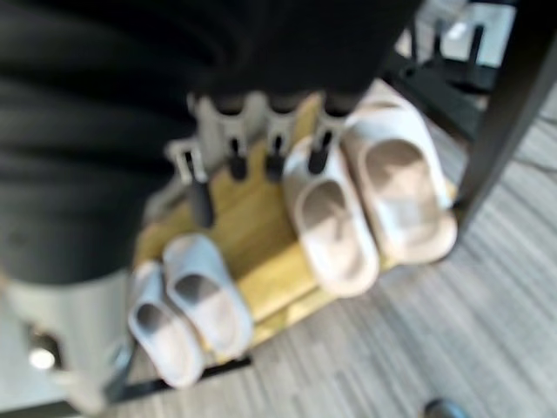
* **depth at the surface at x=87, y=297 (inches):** 3
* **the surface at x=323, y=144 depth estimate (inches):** 5
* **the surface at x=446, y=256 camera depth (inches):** 23
